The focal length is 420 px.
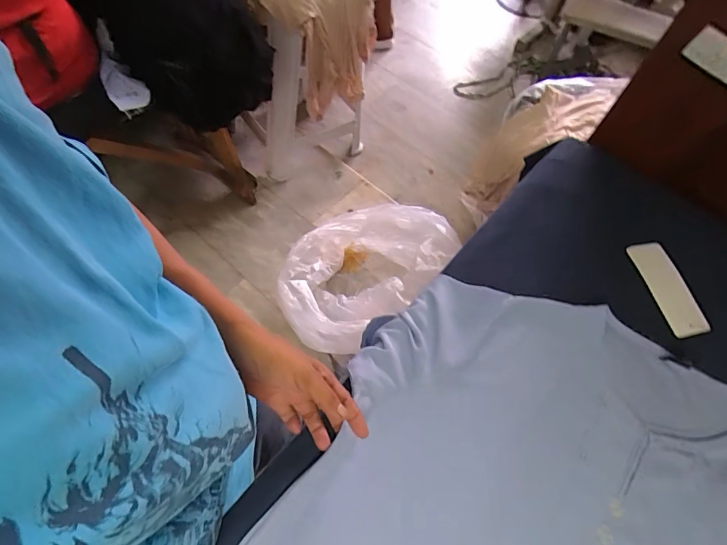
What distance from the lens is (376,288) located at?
1.12 metres

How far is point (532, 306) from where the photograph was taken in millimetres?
477

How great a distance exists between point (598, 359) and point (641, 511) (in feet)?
0.47

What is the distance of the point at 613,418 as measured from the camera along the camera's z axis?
1.405 ft

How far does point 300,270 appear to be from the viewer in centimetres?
115.7

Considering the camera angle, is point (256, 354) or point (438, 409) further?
point (438, 409)

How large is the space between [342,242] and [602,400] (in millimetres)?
941

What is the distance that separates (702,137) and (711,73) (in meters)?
0.07

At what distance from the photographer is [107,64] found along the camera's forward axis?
104.5cm

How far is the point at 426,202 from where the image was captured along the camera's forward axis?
167.7 cm

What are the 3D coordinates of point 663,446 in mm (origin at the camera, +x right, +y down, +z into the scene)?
(302, 175, 421)

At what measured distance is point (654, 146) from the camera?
0.55 metres

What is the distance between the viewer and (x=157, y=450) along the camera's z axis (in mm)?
211

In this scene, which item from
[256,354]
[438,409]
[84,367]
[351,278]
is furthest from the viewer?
[351,278]

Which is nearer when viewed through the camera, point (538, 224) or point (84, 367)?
point (84, 367)

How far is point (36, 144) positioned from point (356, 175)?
1.54 metres

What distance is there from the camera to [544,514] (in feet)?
1.28

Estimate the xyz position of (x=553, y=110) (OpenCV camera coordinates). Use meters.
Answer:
(0.477, -0.408, 1.051)

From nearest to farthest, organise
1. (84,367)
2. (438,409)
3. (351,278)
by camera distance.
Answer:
(84,367) → (438,409) → (351,278)

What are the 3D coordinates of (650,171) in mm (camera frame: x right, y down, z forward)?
(375, -132, 547)

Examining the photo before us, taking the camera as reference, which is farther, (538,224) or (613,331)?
(538,224)

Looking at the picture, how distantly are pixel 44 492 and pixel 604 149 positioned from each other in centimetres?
68.2

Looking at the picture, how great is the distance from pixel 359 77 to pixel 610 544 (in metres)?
1.44
